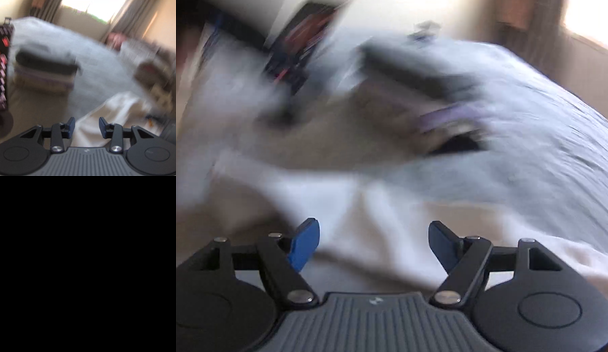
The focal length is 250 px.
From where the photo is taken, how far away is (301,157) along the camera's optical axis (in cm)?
29.2

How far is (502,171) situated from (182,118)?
1.715 ft

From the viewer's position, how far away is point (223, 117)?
32.3cm

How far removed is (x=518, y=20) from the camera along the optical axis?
6.092 feet

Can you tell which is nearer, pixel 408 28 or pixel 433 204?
pixel 433 204

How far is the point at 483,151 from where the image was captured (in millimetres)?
392

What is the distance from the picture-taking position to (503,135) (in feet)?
1.501

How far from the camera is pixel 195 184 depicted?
8.58 inches

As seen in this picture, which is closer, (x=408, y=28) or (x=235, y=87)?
(x=235, y=87)

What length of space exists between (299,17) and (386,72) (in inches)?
6.59

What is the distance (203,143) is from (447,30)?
7.429 ft

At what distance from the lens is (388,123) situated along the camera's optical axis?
37.3cm

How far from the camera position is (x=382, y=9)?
61.99 inches

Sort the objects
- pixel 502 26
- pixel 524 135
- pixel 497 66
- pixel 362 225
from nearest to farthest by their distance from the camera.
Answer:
1. pixel 362 225
2. pixel 524 135
3. pixel 497 66
4. pixel 502 26

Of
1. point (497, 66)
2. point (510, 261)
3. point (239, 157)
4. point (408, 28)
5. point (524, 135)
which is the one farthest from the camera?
point (408, 28)

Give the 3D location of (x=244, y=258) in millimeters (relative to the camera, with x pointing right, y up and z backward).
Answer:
(-54, -32, -79)

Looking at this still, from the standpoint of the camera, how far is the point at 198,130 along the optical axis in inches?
11.29

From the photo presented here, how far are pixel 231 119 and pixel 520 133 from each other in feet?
1.805

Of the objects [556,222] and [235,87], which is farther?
[235,87]

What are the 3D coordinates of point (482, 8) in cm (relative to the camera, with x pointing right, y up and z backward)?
(93.5, 163.4, -196.7)

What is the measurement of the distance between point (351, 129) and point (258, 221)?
202 mm

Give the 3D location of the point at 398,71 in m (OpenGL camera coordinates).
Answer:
(0.010, 0.145, -0.329)

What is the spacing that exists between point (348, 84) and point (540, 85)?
0.985m
